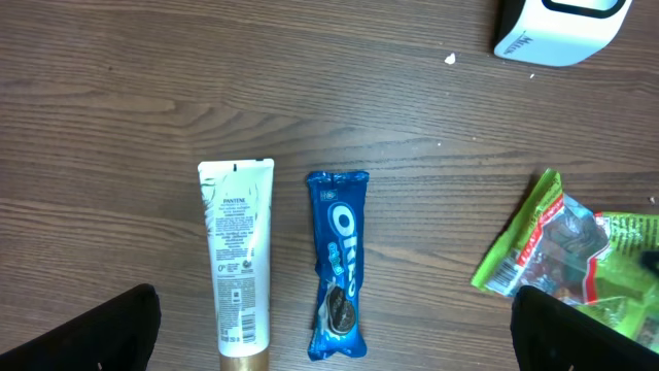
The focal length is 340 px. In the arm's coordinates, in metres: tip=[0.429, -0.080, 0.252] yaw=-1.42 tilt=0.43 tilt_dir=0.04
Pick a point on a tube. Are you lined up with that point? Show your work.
Tube: at (237, 180)
Going straight down, the gripper lands at: (319, 213)
Gap right in the picture ~ -0.082 m
Gap up in the picture ~ 0.031 m
Picture right, in the arm's axes = (cos(yaw), sin(yaw)) = (cos(-1.42), sin(-1.42)) = (0.150, -0.989)
Picture up, in the arm's axes = (-sin(yaw), cos(yaw)) = (0.989, 0.150)
Move = gap right * picture right + gap up * picture up = -0.082 * (0.150, -0.989) + 0.031 * (0.989, 0.150) = (0.018, 0.086) m
Target = tip + move = (0.429, -0.080) + (0.018, 0.086) = (0.447, 0.006) m
Length of the move = sqrt(0.018**2 + 0.086**2) = 0.088 m
Lined up (within 0.02 m)? 0.088 >= 0.02, so no
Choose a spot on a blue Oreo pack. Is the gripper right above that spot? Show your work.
Blue Oreo pack: at (337, 190)
Going straight down, the gripper lands at: (319, 213)
Gap right in the picture ~ 0.018 m
Gap up in the picture ~ 0.023 m
Picture right, in the arm's axes = (cos(yaw), sin(yaw)) = (cos(-1.42), sin(-1.42)) = (0.150, -0.989)
Picture up, in the arm's axes = (-sin(yaw), cos(yaw)) = (0.989, 0.150)
Move = gap right * picture right + gap up * picture up = 0.018 * (0.150, -0.989) + 0.023 * (0.989, 0.150) = (0.025, -0.014) m
Target = tip + move = (0.429, -0.080) + (0.025, -0.014) = (0.454, -0.094) m
Length of the move = sqrt(0.025**2 + (-0.014)**2) = 0.029 m
Lined up (within 0.02 m)? 0.029 >= 0.02, so no
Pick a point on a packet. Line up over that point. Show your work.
Packet: at (568, 250)
Going straight down, the gripper lands at: (319, 213)
Gap right in the picture ~ 0.272 m
Gap up in the picture ~ -0.042 m
Picture right, in the arm's axes = (cos(yaw), sin(yaw)) = (cos(-1.42), sin(-1.42)) = (0.150, -0.989)
Picture up, in the arm's axes = (-sin(yaw), cos(yaw)) = (0.989, 0.150)
Move = gap right * picture right + gap up * picture up = 0.272 * (0.150, -0.989) + (-0.042) * (0.989, 0.150) = (-0.001, -0.275) m
Target = tip + move = (0.429, -0.080) + (-0.001, -0.275) = (0.428, -0.355) m
Length of the move = sqrt((-0.001)**2 + (-0.275)**2) = 0.275 m
Lined up before the move (within 0.02 m)? 0.275 >= 0.02, so no
